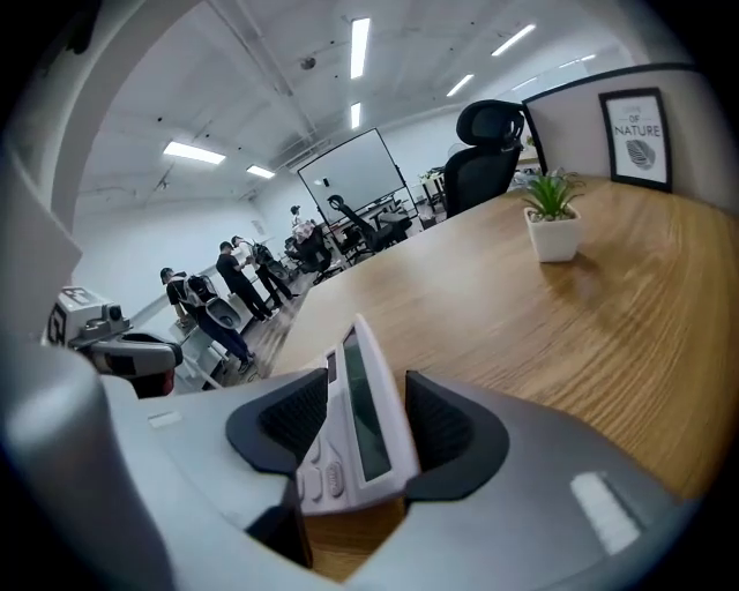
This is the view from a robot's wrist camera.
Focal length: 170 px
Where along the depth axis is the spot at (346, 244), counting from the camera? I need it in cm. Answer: Depth: 313.3cm.
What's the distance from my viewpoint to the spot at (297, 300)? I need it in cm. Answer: I'd say 318.5cm.
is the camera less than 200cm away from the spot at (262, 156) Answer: no
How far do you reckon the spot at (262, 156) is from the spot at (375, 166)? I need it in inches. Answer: Estimated: 148.2in.
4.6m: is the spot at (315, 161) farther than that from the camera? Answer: no
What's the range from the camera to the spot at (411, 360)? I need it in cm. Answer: Roughly 13.5cm.
